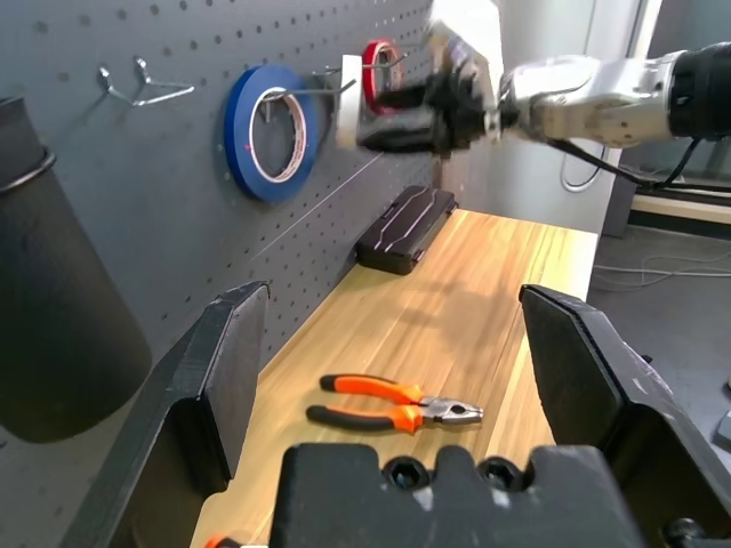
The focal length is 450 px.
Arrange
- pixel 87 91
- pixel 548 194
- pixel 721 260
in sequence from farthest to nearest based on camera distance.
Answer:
pixel 721 260, pixel 548 194, pixel 87 91

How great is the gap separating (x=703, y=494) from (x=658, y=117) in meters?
0.326

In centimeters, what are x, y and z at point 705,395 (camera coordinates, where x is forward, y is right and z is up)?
(111.8, 85.5, -30.2)

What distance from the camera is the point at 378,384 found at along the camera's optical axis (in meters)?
0.429

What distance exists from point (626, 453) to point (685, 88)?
320 mm

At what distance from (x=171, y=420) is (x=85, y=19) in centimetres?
27.1

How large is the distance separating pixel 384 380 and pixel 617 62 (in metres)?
0.325

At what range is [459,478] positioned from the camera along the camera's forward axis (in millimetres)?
59

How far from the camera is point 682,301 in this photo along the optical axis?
1.392 meters

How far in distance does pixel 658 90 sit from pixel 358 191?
1.153 ft

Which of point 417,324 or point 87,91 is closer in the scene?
point 87,91

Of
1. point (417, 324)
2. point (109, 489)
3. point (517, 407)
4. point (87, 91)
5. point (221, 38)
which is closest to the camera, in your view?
point (109, 489)

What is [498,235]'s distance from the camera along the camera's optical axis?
664 mm

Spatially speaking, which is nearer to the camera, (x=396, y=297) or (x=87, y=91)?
(x=87, y=91)

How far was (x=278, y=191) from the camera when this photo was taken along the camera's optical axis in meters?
0.416

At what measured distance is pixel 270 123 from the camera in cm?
40.5

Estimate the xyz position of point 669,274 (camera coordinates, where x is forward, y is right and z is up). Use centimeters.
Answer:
(150.4, 103.1, 0.1)

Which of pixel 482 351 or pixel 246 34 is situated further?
pixel 482 351

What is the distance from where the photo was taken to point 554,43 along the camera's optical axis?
0.876 meters

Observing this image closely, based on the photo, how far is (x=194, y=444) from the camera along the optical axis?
0.086 meters

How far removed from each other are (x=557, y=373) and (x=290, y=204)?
0.391 m

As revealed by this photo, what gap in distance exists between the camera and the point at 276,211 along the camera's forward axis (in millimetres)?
444

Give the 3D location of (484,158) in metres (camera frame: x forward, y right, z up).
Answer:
(1.050, 0.283, 0.272)
